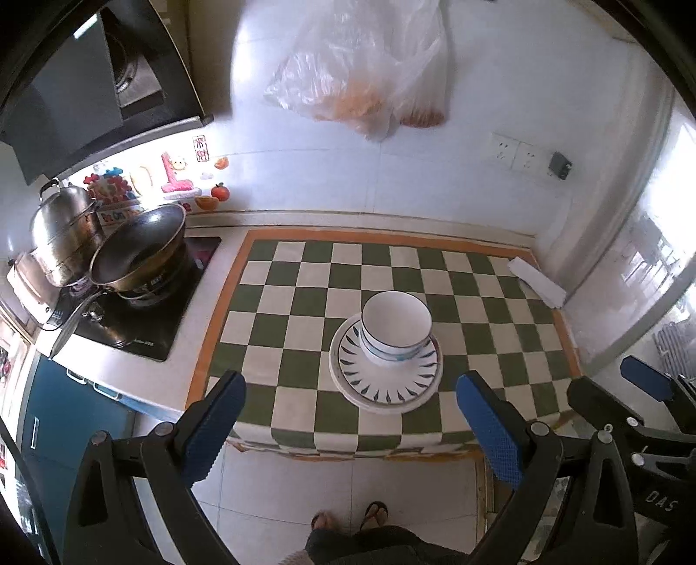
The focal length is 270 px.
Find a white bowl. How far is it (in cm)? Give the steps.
Position in the image: (397, 322)
Opposite edges: (361, 320), (431, 326)
Size in pixels = √((431 - 361)² + (326 - 320)²) = 70 px
Real size ≈ 11.1 cm
Distance from the camera = focal length · real size / size in pixels = 270 · 11.1 / 70 = 42.8 cm
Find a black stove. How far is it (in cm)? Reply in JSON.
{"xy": [143, 326], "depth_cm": 50.5}
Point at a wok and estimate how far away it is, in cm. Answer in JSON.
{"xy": [134, 256], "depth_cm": 55.8}
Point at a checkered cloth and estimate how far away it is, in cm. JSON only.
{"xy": [296, 291], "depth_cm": 60.0}
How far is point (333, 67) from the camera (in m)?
0.320
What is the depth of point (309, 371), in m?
0.483
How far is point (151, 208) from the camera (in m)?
0.578
